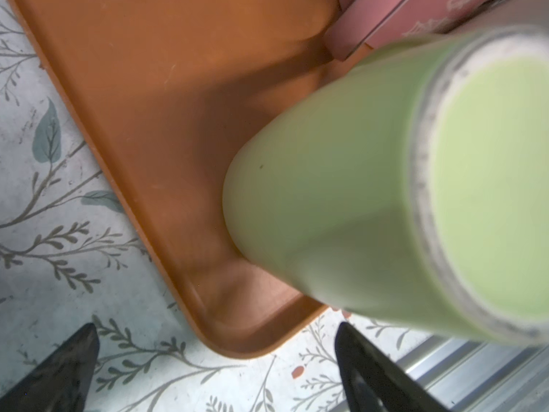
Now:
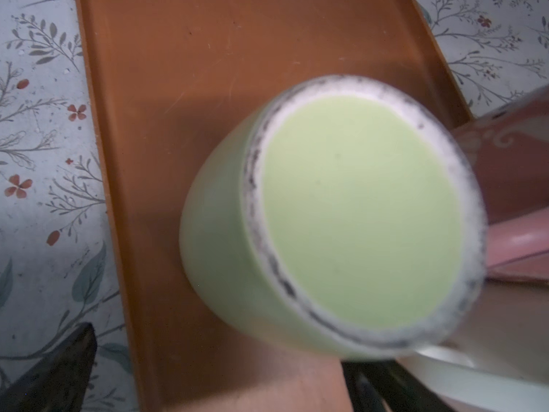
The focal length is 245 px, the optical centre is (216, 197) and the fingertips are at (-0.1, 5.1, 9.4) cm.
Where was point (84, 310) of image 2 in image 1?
[53, 168]
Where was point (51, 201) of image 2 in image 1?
out of view
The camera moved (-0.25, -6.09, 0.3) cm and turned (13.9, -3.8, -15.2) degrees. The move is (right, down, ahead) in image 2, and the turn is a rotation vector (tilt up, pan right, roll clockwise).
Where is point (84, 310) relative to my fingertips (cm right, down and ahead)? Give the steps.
In image 1: (53, 168)
Lens distortion: small
With the camera's turn undone = (53, 168) rotated by (-13.9, 3.8, 15.2) degrees = (83, 190)
Shift in y = 190 - 310 = -120 px
Pixels from centre = 190 - 197 = -7 px
Depth = (focal length * move down - pixels from centre * move ahead) / shift = (245 * (-6.09) - (-7) * 0.3) / (-120) = (-1492.05 - (-2.1)) / (-120) = -1489.95 / (-120) = 12.4 cm
Right of the camera ≈ -6.7 cm
Down from the camera ≈ 5.3 cm
Offset = (right, down, depth) - fingertips = (-6.7, 5.3, 12.4) - (-0.1, 5.1, 9.4) = (-6.6, 0.2, 3.0) cm
Would closing now pinch that exact spot? no
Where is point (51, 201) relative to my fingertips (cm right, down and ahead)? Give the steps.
In image 1: out of view, so can't triangulate
Depth ≈ 14.4 cm
Right of the camera = (x - centre x) * depth / focal length = (51 - 216) * 14.4 / 245 = -9.7 cm
Down from the camera = (y - centre y) * depth / focal length = (201 - 197) * 14.4 / 245 = 0.2 cm
Offset = (right, down, depth) - fingertips = (-9.7, 0.2, 14.4) - (-0.1, 5.1, 9.4) = (-9.6, -4.9, 5.0) cm
Would closing now pinch that exact spot? no
